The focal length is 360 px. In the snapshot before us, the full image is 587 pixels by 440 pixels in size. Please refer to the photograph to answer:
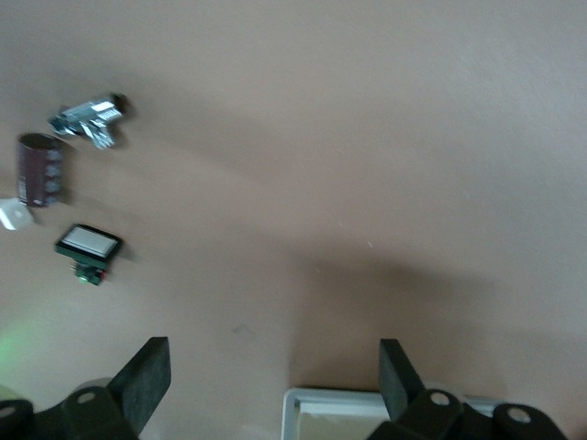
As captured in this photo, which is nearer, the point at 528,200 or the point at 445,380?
the point at 528,200

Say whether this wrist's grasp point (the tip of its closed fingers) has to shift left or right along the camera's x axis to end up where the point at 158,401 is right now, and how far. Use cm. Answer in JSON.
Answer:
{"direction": "left", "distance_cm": 4.4}

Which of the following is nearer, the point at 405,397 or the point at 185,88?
the point at 405,397

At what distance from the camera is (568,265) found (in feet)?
1.102

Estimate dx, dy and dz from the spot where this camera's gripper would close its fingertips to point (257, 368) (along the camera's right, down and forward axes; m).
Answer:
(-0.038, 0.117, 0.277)

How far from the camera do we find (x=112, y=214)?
346 millimetres

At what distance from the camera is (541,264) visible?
1.107ft

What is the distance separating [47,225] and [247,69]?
262 mm

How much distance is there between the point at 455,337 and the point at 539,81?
0.267 meters

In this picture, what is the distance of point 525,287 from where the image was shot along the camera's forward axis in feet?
1.156

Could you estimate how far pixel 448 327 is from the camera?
1.265 feet

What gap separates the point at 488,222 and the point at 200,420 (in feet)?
1.510

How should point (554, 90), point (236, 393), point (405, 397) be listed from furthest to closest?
point (236, 393)
point (554, 90)
point (405, 397)

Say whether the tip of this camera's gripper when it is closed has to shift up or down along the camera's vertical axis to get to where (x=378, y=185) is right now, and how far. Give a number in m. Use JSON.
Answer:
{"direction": "up", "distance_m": 0.096}

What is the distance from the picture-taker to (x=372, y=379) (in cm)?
43.6

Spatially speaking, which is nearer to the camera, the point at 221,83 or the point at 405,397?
the point at 405,397

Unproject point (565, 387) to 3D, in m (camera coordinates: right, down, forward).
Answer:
(0.319, 0.194, 0.419)

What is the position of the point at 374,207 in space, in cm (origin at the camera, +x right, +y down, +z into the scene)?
(7.1, -1.5, 32.1)

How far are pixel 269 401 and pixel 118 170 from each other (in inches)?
13.65

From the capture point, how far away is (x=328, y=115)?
11.18 inches

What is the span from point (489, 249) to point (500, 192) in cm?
5.9

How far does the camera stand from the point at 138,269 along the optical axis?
0.378 meters

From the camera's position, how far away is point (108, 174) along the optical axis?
0.325 m

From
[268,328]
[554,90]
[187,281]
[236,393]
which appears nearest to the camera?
[554,90]

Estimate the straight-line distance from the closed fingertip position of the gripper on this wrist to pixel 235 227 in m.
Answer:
0.194

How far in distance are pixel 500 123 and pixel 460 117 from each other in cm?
3.1

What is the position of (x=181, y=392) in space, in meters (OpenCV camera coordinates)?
(-0.156, 0.229, 0.478)
